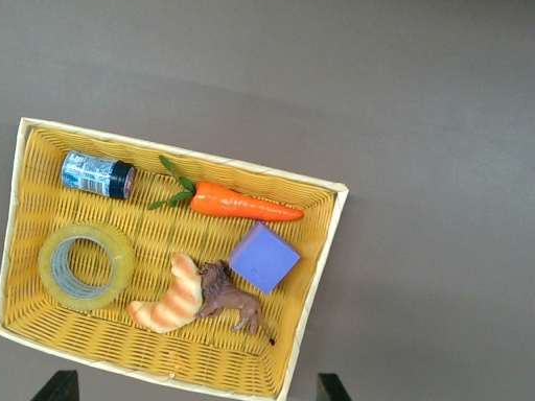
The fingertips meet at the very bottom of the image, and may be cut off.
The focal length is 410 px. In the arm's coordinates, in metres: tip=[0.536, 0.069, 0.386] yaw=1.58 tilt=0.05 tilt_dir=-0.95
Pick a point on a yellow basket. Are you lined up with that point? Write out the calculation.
Yellow basket: pixel (206, 358)
Spot straight below the gripper: (229, 238)
Error right in the image ≈ -0.033 m
Error up in the image ≈ -0.162 m
Image right, in the arm's axes = (cos(yaw), sin(yaw)) = (cos(1.58), sin(1.58)) = (-0.009, 1.000)
Image up, in the arm's axes = (-sin(yaw), cos(yaw)) = (-1.000, -0.009)
Move = error right × image right + error up × image up = -0.033 × (-0.009, 1.000) + (-0.162) × (-1.000, -0.009) = (0.162, -0.032) m
New position = tip + move = (0.536, 0.069) + (0.162, -0.032) = (0.698, 0.037) m
Distance to move = √(0.162² + (-0.032)²) = 0.165 m
Lined up (within 0.02 m)? 0.165 ≥ 0.02, so no
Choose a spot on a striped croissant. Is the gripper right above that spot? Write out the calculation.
Striped croissant: pixel (178, 307)
Spot straight below the gripper: (229, 238)
Error right in the image ≈ -0.067 m
Error up in the image ≈ -0.084 m
Image right, in the arm's axes = (cos(yaw), sin(yaw)) = (cos(1.58), sin(1.58)) = (-0.009, 1.000)
Image up, in the arm's axes = (-sin(yaw), cos(yaw)) = (-1.000, -0.009)
Move = error right × image right + error up × image up = -0.067 × (-0.009, 1.000) + (-0.084) × (-1.000, -0.009) = (0.085, -0.066) m
New position = tip + move = (0.536, 0.069) + (0.085, -0.066) = (0.621, 0.003) m
Distance to move = √(0.085² + (-0.066)²) = 0.108 m
Lined up (within 0.02 m)? 0.108 ≥ 0.02, so no
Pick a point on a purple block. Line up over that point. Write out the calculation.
Purple block: pixel (263, 257)
Spot straight below the gripper: (229, 238)
Error right in the image ≈ 0.043 m
Error up in the image ≈ -0.014 m
Image right, in the arm's axes = (cos(yaw), sin(yaw)) = (cos(1.58), sin(1.58)) = (-0.009, 1.000)
Image up, in the arm's axes = (-sin(yaw), cos(yaw)) = (-1.000, -0.009)
Move = error right × image right + error up × image up = 0.043 × (-0.009, 1.000) + (-0.014) × (-1.000, -0.009) = (0.014, 0.043) m
New position = tip + move = (0.536, 0.069) + (0.014, 0.043) = (0.550, 0.112) m
Distance to move = √(0.014² + 0.043²) = 0.045 m
Lined up before moving (within 0.02 m)? 0.045 ≥ 0.02, so no
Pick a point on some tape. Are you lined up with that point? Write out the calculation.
Tape: pixel (71, 291)
Spot straight below the gripper: (229, 238)
Error right in the image ≈ -0.205 m
Error up in the image ≈ -0.062 m
Image right, in the arm's axes = (cos(yaw), sin(yaw)) = (cos(1.58), sin(1.58)) = (-0.009, 1.000)
Image up, in the arm's axes = (-sin(yaw), cos(yaw)) = (-1.000, -0.009)
Move = error right × image right + error up × image up = -0.205 × (-0.009, 1.000) + (-0.062) × (-1.000, -0.009) = (0.064, -0.204) m
New position = tip + move = (0.536, 0.069) + (0.064, -0.204) = (0.600, -0.135) m
Distance to move = √(0.064² + (-0.204)²) = 0.214 m
Lined up (within 0.02 m)? 0.214 ≥ 0.02, so no
